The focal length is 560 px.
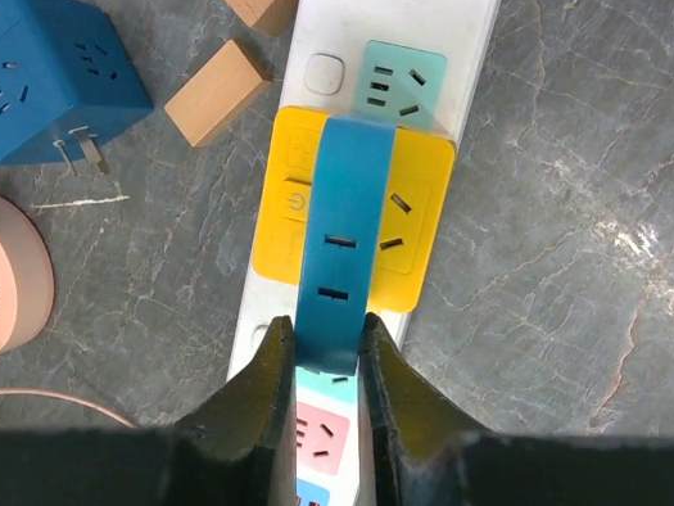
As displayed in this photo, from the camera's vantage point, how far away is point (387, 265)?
180 mm

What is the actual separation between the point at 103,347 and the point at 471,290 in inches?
8.72

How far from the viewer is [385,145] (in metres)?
0.125

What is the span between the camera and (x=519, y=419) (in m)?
0.272

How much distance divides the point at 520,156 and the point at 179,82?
0.173m

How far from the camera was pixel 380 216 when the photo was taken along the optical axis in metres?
0.125

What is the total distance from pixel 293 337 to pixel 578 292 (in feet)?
0.564

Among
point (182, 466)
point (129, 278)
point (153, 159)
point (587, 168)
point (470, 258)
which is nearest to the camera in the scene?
point (182, 466)

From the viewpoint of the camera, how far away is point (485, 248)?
26.0cm

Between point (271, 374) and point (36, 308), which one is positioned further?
point (36, 308)

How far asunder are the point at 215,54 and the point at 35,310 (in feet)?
0.607

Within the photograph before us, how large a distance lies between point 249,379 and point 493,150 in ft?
0.616

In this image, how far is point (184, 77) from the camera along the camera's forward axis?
28.6 centimetres

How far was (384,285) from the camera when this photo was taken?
0.182 m

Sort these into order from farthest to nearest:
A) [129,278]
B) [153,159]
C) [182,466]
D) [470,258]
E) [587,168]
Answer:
[129,278], [153,159], [470,258], [587,168], [182,466]

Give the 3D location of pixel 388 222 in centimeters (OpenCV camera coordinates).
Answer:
(1.6, -1.0, 17.7)

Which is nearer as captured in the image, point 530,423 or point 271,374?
point 271,374

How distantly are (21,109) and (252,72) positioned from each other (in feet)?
0.341

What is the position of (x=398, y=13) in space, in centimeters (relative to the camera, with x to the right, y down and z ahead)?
(2.4, -9.5, 22.1)

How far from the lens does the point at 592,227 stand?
24.5cm

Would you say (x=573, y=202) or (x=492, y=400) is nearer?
(x=573, y=202)

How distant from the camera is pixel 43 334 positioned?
1.139ft

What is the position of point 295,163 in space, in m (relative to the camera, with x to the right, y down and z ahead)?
(-0.013, -0.029, 0.183)
